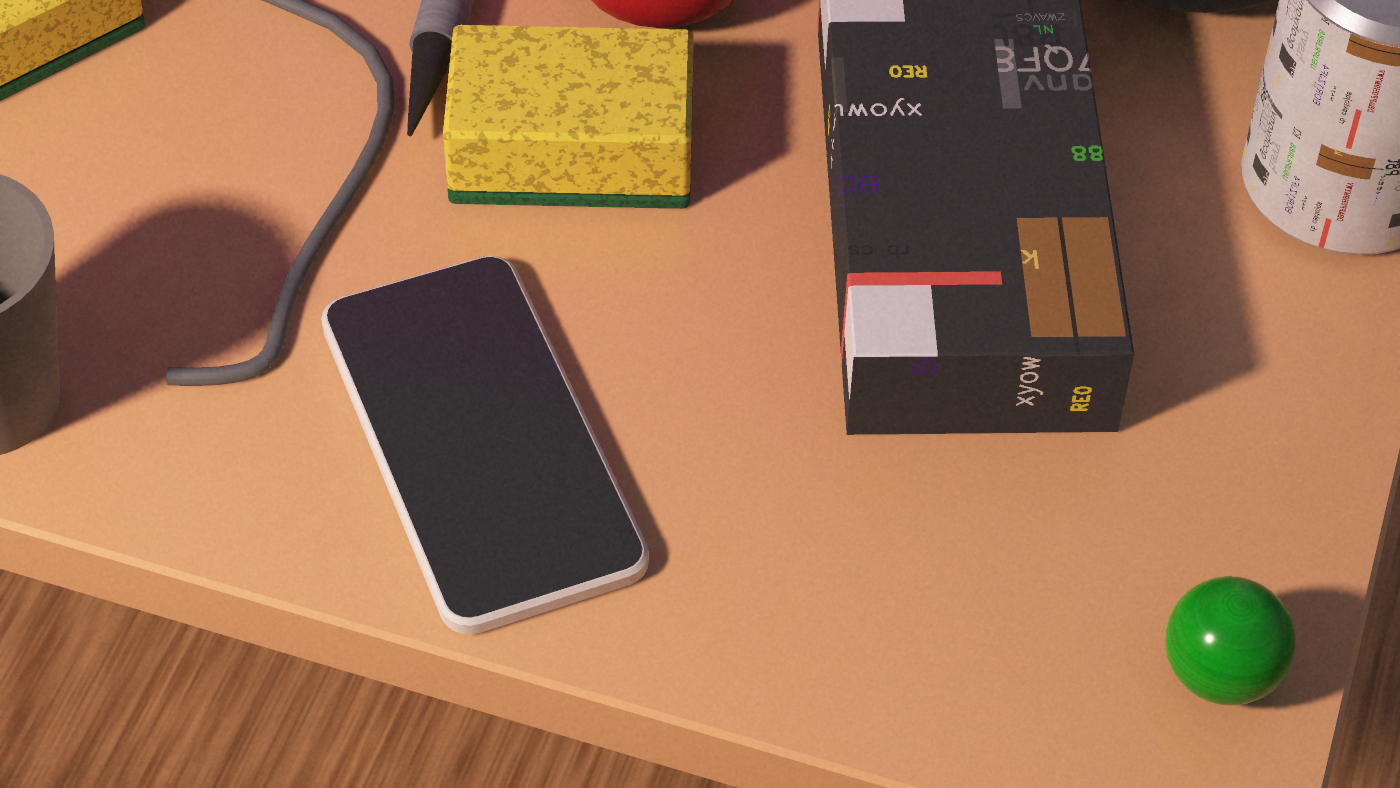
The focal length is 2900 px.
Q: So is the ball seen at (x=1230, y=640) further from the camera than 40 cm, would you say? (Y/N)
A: Y
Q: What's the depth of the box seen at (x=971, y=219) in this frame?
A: That's 97.2 cm.
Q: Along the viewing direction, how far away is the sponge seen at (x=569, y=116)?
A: Depth: 100.8 cm.
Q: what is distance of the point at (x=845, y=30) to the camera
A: That's 102.7 cm.
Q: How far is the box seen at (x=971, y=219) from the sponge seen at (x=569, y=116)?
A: Roughly 14.6 cm.
